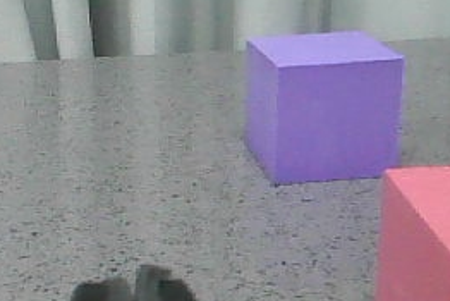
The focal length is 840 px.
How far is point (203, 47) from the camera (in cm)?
69.6
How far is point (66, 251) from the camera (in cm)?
35.3
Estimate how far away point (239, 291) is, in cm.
31.8
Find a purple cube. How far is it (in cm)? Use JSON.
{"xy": [323, 92], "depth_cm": 39.6}
